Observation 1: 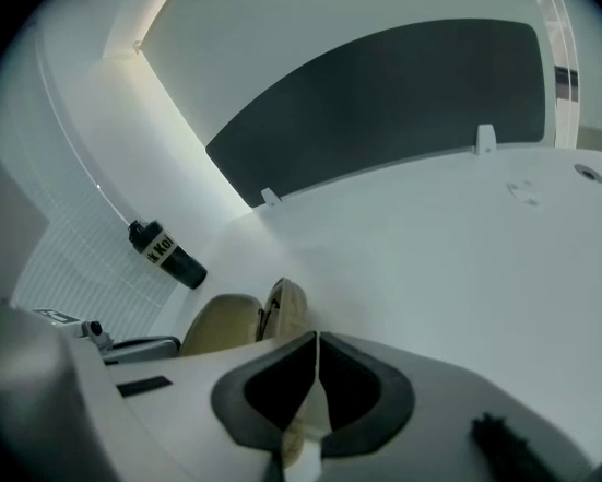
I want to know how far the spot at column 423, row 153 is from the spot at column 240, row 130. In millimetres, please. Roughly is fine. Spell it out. Four hundred nine millimetres.
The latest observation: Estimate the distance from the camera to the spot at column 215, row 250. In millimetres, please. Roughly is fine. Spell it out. Five hundred one millimetres.
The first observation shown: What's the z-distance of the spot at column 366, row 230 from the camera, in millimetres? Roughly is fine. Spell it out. Two hundred twenty-one millimetres.
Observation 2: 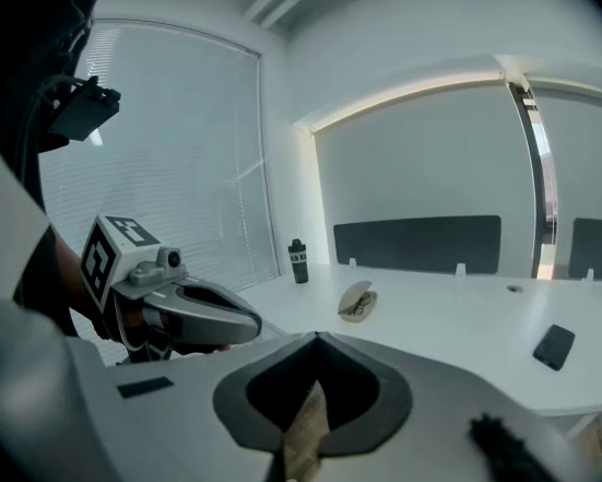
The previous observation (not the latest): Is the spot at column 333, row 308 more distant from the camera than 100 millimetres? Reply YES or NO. YES.
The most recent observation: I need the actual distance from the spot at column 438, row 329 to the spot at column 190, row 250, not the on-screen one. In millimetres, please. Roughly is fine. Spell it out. Nine hundred sixty-five millimetres.
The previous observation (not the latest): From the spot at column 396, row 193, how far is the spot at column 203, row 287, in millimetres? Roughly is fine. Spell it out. Four hundred sixty-two millimetres.
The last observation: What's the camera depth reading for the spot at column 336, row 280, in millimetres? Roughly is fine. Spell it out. Seven hundred fifty-two millimetres.
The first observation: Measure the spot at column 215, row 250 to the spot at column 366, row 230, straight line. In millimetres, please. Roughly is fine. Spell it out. Four hundred sixty millimetres.
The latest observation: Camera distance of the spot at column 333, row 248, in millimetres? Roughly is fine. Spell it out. One thousand one hundred ninety-six millimetres.
